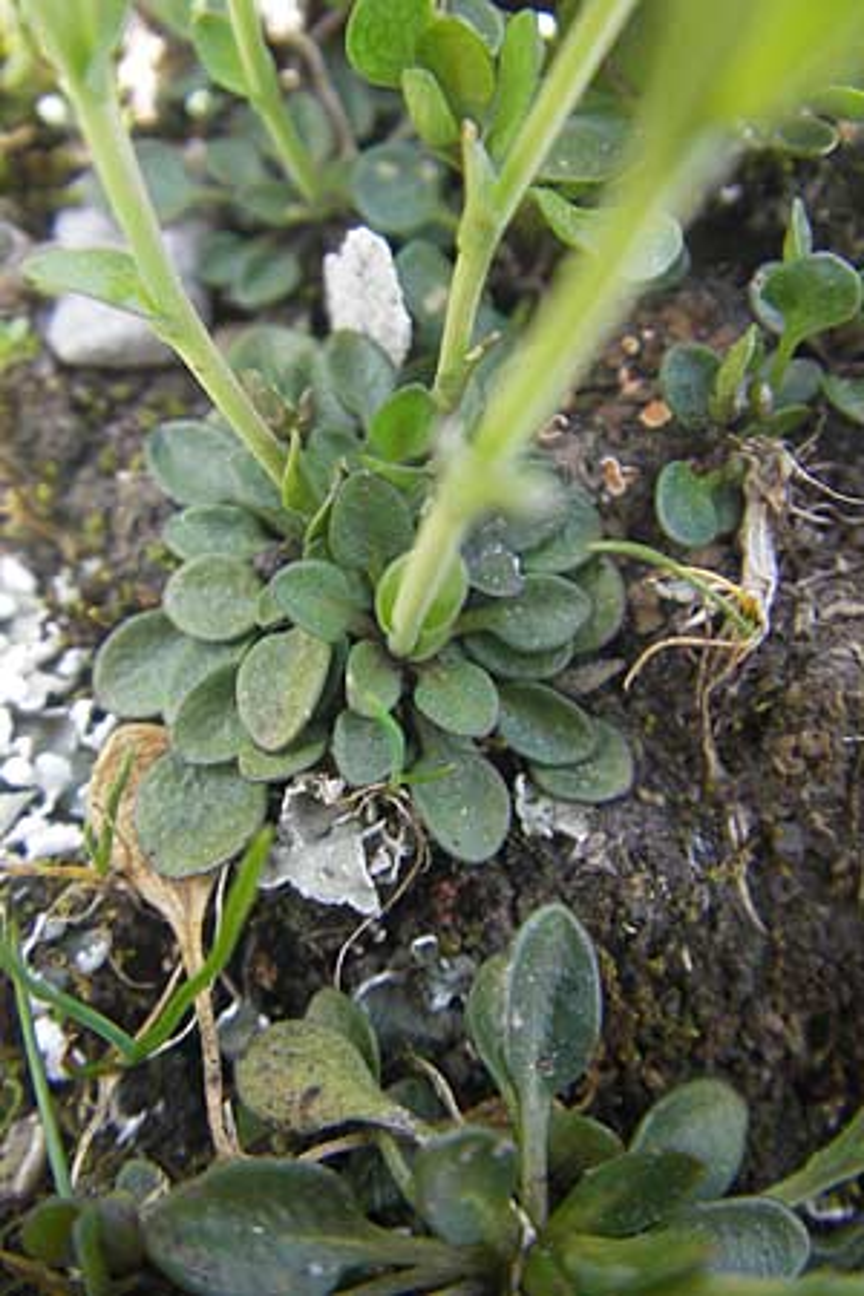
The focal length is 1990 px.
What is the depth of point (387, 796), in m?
0.169
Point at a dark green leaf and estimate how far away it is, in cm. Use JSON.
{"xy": [194, 816], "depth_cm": 17.1}
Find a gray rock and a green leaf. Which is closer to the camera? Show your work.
Gray rock: at (105, 321), depth ≈ 20.1 cm
Green leaf: at (315, 1081), depth ≈ 15.8 cm
Depths: 15.8 < 20.1
Answer: green leaf
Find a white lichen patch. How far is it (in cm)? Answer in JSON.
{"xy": [367, 292], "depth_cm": 18.5}
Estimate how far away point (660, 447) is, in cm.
18.6
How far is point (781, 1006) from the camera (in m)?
0.170
